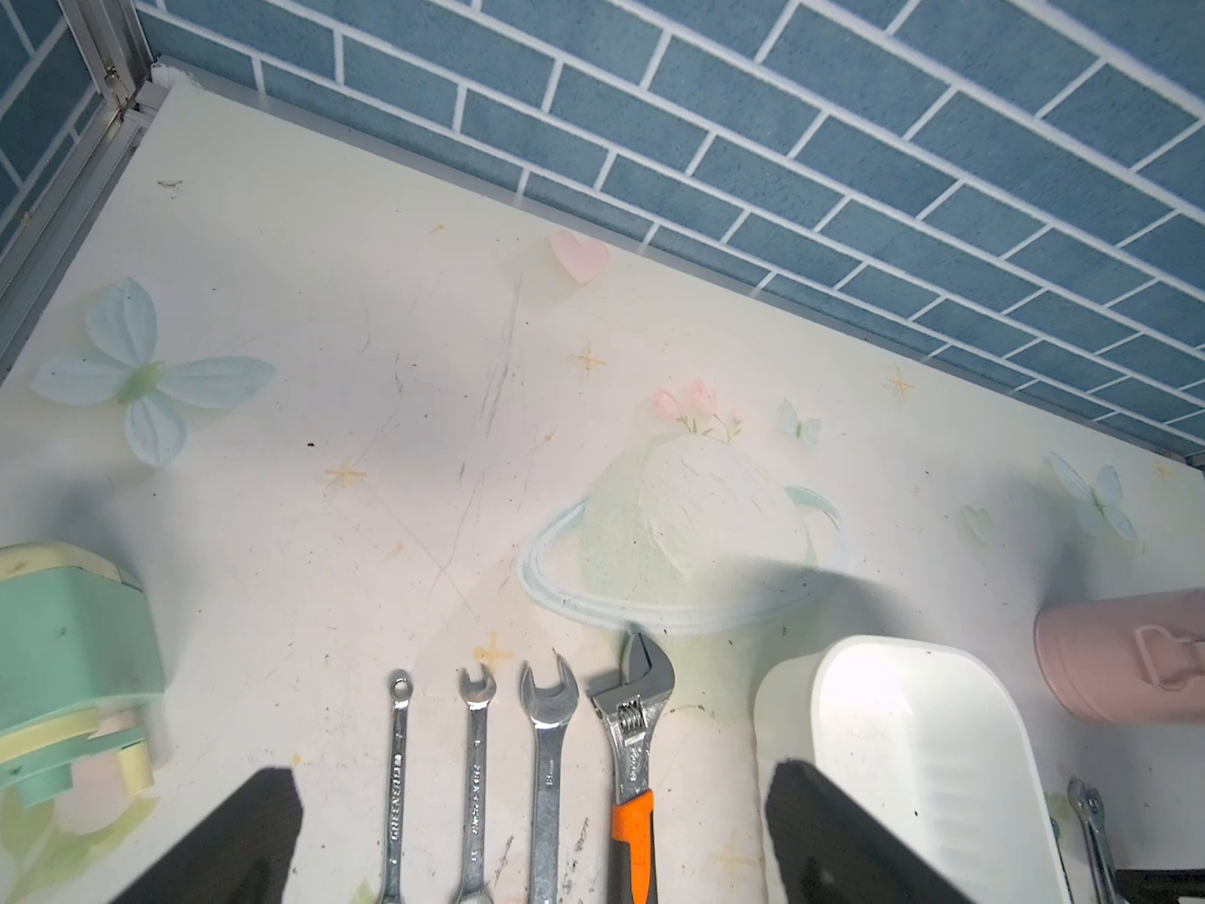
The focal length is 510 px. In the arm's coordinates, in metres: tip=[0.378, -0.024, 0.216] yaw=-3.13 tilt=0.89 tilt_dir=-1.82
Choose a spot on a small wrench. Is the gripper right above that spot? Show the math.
Small wrench: at (399, 685)
Spot straight below the gripper: (416, 721)
Gap right in the image ≈ -0.012 m
Gap up in the image ≈ 0.017 m
Image right, in the arm's axes = (cos(yaw), sin(yaw)) = (cos(-3.13), sin(-3.13)) = (-1.000, -0.012)
Image up, in the arm's axes = (-sin(yaw), cos(yaw)) = (0.012, -1.000)
Move = gap right · image right + gap up · image up = -0.012 · (-1.000, -0.012) + 0.017 · (0.012, -1.000) = (0.012, -0.017) m
Goal = tip + move = (0.378, -0.024) + (0.012, -0.017) = (0.390, -0.041) m
Length of the move = √(0.012² + (-0.017)²) = 0.021 m
Lined up (within 0.02 m)? 0.021 ≥ 0.02, so no
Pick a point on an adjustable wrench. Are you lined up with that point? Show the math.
Adjustable wrench: at (630, 707)
Spot straight below the gripper: (416, 721)
Gap right in the image ≈ 0.123 m
Gap up in the image ≈ 0.006 m
Image right, in the arm's axes = (cos(yaw), sin(yaw)) = (cos(-3.13), sin(-3.13)) = (-1.000, -0.012)
Image up, in the arm's axes = (-sin(yaw), cos(yaw)) = (0.012, -1.000)
Move = gap right · image right + gap up · image up = 0.123 · (-1.000, -0.012) + 0.006 · (0.012, -1.000) = (-0.123, -0.007) m
Goal = tip + move = (0.378, -0.024) + (-0.123, -0.007) = (0.255, -0.031) m
Length of the move = √((-0.123)² + (-0.007)²) = 0.123 m
Lined up (within 0.02 m)? 0.123 ≥ 0.02, so no
